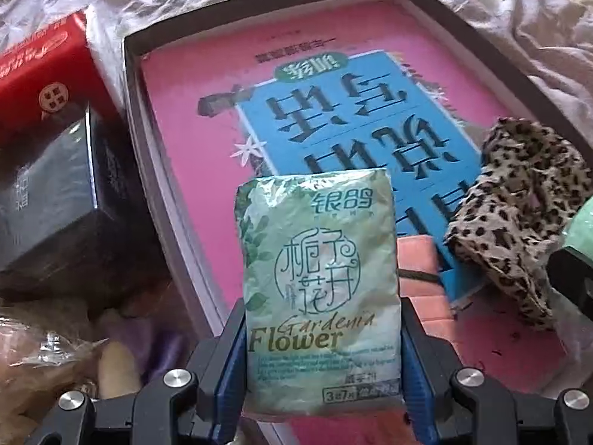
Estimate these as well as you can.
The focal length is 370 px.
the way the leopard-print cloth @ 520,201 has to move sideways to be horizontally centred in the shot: left.
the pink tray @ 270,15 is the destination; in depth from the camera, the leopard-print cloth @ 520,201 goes farther
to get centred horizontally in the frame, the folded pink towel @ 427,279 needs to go left.
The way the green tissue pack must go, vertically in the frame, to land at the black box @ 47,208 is up.
